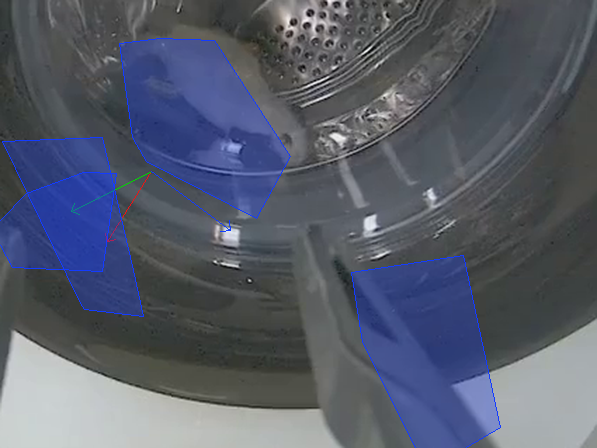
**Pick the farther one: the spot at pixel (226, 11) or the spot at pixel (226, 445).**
The spot at pixel (226, 445) is further away.

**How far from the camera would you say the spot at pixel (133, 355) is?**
It's roughly 44.0cm from the lens.

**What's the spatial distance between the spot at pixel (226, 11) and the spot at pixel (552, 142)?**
They're about 20.1cm apart.

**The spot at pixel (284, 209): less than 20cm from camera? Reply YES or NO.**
NO

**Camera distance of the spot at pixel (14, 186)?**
Estimated at 38.2cm.

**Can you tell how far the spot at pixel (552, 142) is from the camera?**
Its depth is about 42.1cm.

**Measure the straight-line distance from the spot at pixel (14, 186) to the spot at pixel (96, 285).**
About 8.2cm, straight-line.

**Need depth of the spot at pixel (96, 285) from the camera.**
41.9cm or so.

